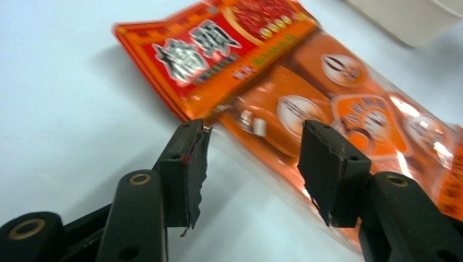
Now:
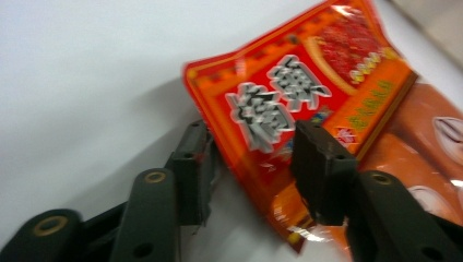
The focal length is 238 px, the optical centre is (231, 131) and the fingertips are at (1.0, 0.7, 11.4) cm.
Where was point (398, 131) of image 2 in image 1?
[290, 65]
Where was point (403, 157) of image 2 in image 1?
[290, 81]
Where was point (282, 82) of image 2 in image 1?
[200, 38]
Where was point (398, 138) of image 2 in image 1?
[289, 70]
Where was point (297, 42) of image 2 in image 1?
[216, 11]
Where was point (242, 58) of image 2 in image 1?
[169, 23]
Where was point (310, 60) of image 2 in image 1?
[226, 23]
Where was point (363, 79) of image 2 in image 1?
[271, 34]
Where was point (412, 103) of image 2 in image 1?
[307, 47]
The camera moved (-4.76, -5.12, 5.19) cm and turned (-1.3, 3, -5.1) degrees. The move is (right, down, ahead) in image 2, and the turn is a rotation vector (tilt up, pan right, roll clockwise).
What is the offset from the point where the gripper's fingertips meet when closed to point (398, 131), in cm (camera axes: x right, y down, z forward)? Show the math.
Match in image 1: (290, 65)
Lens distortion: small
Corrected for the turn = (290, 65) rotated by (1.3, -3, 5.1) degrees = (283, 65)
Disparity in x = 283 - 398 = -115 px
Pixels from centre = 283 - 231 = 52 px
Depth = (focal length * move right - pixels from centre * move ahead) / disparity = (238 * (-4.76) - 52 * 5.19) / (-115) = (-1132.88 - 269.88) / (-115) = -1402.76 / (-115) = 12.2 cm
Right of the camera = (x - centre x) * depth / focal length = (398 - 231) * 12.2 / 238 = 8.6 cm
Down from the camera = (y - centre y) * depth / focal length = (131 - 131) * 12.2 / 238 = 0.0 cm
From the fingertips = (right, down, depth) - fingertips = (8.6, 0.0, 12.2) - (1.0, 0.7, 11.4) = (7.6, -0.7, 0.8) cm
If I closed now, would that point be between the fingertips? no
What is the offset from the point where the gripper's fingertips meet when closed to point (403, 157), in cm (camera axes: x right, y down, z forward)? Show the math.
Match in image 1: (290, 81)
Lens distortion: small
Corrected for the turn = (290, 81) rotated by (1.3, -3, 5.1) degrees = (282, 81)
Disparity in x = 282 - 403 = -121 px
Pixels from centre = 282 - 231 = 51 px
Depth = (focal length * move right - pixels from centre * move ahead) / disparity = (238 * (-4.76) - 51 * 5.19) / (-121) = (-1132.88 - 264.69) / (-121) = -1397.57 / (-121) = 11.6 cm
Right of the camera = (x - centre x) * depth / focal length = (403 - 231) * 11.6 / 238 = 8.4 cm
Down from the camera = (y - centre y) * depth / focal length = (157 - 131) * 11.6 / 238 = 1.3 cm
From the fingertips = (right, down, depth) - fingertips = (8.4, 1.3, 11.6) - (1.0, 0.7, 11.4) = (7.4, 0.6, 0.2) cm
If I closed now, would that point be between the fingertips? no
